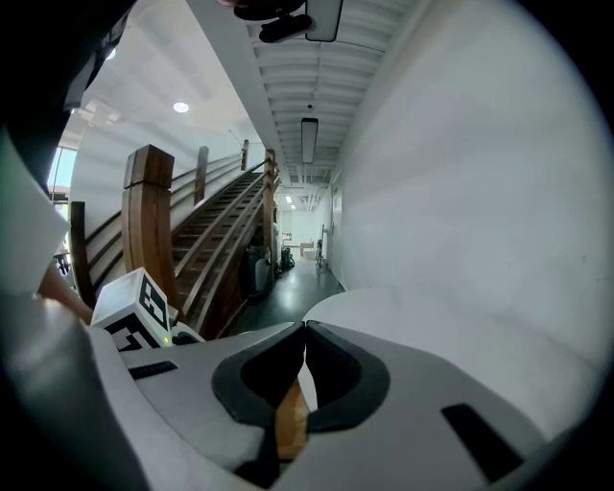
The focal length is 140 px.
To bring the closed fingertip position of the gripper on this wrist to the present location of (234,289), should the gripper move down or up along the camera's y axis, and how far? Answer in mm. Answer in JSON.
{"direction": "down", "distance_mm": 424}

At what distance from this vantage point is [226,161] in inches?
117.49

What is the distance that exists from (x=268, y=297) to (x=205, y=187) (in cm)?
244.4

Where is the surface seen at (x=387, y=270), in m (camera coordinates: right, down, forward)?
(0.628, 0.192, 1.081)

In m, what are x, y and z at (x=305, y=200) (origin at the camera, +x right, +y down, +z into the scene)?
(-0.112, -1.203, 3.614)

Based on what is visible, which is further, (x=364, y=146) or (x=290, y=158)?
(x=290, y=158)

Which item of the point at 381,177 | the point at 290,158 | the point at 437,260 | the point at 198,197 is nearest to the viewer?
the point at 437,260

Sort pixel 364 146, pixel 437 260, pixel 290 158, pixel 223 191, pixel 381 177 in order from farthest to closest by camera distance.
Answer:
1. pixel 290 158
2. pixel 364 146
3. pixel 381 177
4. pixel 223 191
5. pixel 437 260

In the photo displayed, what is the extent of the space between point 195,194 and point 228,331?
7.955 feet

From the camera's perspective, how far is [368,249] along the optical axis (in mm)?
1444

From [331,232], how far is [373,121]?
2.325 meters

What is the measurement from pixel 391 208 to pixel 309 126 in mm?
1476

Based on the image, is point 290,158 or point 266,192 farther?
point 290,158

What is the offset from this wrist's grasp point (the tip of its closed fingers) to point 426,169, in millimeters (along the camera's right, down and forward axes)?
(678, -504, 526)

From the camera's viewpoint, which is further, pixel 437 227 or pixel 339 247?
pixel 339 247

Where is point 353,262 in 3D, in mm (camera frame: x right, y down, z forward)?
(585, 201, 1878)

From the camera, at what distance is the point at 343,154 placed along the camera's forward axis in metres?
2.329

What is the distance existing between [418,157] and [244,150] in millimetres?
4673

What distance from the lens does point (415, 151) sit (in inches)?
27.21

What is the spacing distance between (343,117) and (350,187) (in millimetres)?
1085

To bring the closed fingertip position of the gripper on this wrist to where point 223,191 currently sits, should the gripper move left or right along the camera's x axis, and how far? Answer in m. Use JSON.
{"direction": "left", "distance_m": 0.681}

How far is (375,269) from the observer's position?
4.207 ft

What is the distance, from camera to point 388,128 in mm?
931

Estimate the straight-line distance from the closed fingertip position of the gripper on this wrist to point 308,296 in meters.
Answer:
2.034

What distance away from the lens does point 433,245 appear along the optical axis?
2.067 ft

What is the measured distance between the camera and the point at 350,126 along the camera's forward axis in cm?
184.2

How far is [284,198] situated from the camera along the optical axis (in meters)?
3.603
